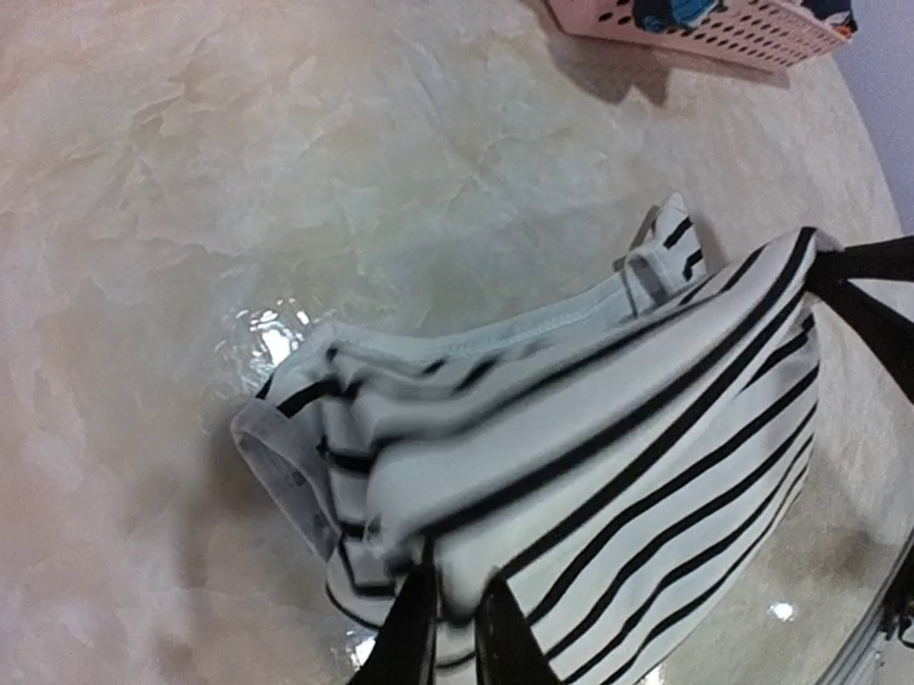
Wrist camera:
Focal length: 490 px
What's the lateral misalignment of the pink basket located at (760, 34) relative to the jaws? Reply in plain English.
The side offset from the fingertips to the pink basket located at (760, 34) works out to 21.2 centimeters to the right.

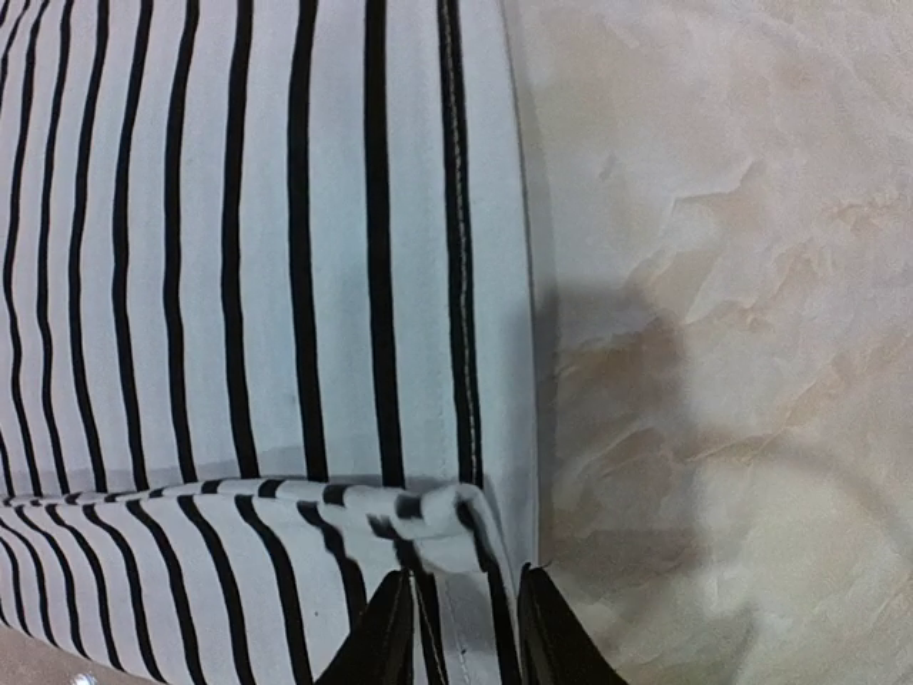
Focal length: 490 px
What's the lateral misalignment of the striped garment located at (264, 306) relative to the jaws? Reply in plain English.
The side offset from the fingertips to the striped garment located at (264, 306) works out to 4.6 centimeters to the left.

